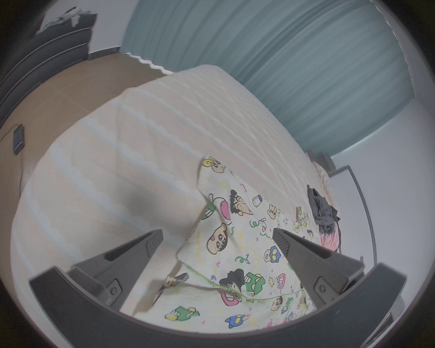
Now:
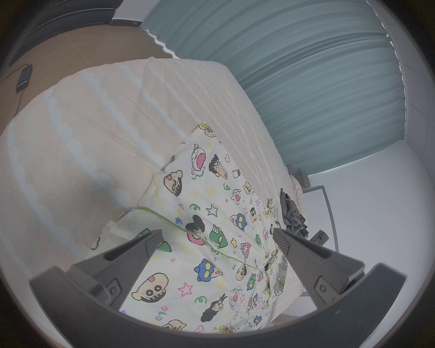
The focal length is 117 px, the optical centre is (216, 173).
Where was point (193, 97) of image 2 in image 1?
[186, 123]
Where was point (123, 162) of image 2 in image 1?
hidden
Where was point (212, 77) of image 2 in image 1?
[204, 86]
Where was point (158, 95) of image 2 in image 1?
[140, 142]
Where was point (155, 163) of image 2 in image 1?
hidden
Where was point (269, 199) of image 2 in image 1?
[297, 208]
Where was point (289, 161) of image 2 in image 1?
[308, 147]
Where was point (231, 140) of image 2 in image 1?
[244, 159]
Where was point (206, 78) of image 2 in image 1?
[197, 91]
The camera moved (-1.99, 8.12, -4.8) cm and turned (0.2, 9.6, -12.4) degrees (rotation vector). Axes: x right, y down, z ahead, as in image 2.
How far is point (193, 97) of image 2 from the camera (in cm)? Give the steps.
In image 1: (186, 123)
Lens distortion: too large to triangulate
Depth by eye: about 28.8 cm
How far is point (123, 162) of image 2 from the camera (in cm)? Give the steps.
In image 1: hidden, so can't triangulate
Depth by eye: about 12.6 cm
